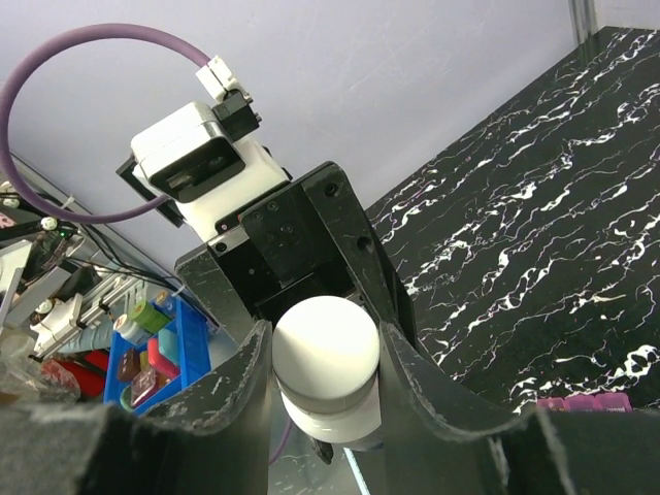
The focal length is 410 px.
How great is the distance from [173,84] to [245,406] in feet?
2.246

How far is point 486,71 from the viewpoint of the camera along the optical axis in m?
0.833

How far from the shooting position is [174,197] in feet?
0.672

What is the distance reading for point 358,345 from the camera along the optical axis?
131mm

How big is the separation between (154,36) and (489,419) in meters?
0.231

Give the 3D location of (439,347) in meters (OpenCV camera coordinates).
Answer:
(0.146, 0.131, 0.556)

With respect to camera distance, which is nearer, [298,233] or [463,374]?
[298,233]

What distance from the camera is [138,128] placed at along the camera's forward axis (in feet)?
2.178

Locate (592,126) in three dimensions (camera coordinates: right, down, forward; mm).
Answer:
(414, -201, 640)

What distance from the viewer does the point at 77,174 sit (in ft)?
2.199

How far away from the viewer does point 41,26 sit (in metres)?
0.558

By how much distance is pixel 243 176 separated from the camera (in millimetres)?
214

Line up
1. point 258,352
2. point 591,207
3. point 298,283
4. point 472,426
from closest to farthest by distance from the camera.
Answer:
point 472,426 → point 258,352 → point 298,283 → point 591,207

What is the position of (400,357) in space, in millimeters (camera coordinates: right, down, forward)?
(17, 27, 105)

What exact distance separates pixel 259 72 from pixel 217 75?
1.848 feet

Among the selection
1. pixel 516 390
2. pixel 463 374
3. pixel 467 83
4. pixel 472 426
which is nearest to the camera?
pixel 472 426

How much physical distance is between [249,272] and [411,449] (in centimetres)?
15.8

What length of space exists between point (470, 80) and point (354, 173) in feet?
1.010

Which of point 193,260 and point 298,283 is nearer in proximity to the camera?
point 193,260

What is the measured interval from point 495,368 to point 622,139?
401mm

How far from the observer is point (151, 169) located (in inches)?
7.31

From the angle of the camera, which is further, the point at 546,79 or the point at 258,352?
the point at 546,79

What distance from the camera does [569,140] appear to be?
2.120 feet
